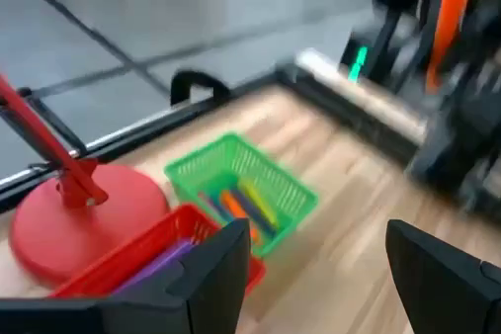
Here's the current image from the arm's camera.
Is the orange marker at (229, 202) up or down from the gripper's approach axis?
down
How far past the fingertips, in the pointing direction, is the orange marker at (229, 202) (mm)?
276 mm
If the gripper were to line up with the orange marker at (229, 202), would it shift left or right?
left
